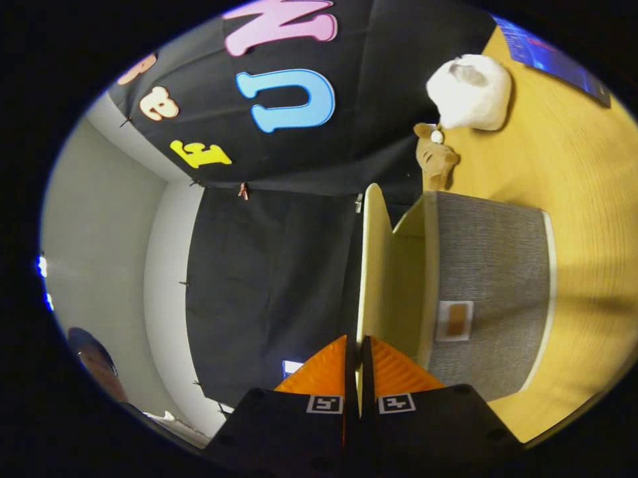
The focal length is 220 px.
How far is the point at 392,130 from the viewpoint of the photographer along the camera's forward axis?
663mm

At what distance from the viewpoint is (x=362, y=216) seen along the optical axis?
3.675 ft

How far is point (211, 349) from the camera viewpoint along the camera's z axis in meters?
1.156

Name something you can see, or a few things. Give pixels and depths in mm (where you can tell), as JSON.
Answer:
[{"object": "yellow wooden tabletop", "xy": [594, 219]}, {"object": "grey fabric storage box", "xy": [494, 265], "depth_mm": 145}]

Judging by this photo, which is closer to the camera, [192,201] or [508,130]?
[508,130]

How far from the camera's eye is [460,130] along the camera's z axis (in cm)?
37.7

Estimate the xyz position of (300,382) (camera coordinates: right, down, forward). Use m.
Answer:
(-0.012, 0.073, 0.078)

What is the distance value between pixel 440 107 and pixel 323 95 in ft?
1.433

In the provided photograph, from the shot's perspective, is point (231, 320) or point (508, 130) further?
point (231, 320)

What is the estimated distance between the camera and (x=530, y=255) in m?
0.139

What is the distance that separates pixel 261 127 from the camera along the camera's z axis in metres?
0.759

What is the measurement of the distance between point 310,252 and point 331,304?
1.066 feet

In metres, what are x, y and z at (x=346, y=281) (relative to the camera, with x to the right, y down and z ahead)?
(0.132, 0.239, 1.051)

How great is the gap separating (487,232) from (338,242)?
38.07 inches

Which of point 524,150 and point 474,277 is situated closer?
point 474,277

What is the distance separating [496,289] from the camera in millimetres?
139

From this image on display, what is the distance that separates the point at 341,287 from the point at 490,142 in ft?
3.084

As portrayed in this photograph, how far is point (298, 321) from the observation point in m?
1.059
